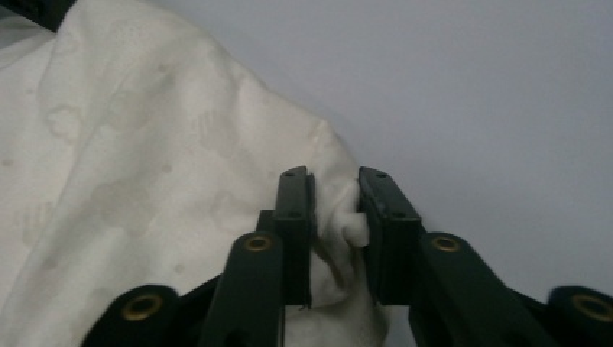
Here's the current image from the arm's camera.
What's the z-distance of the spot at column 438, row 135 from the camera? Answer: 12.2 centimeters.
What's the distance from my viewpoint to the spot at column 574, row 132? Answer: 11.9 centimeters.
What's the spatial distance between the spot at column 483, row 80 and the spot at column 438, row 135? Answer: 3.7 centimeters.
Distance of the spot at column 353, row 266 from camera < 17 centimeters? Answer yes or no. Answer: Yes.
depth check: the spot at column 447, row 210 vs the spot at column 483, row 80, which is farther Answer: The spot at column 483, row 80.
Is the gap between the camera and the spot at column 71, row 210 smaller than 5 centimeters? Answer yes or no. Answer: No.
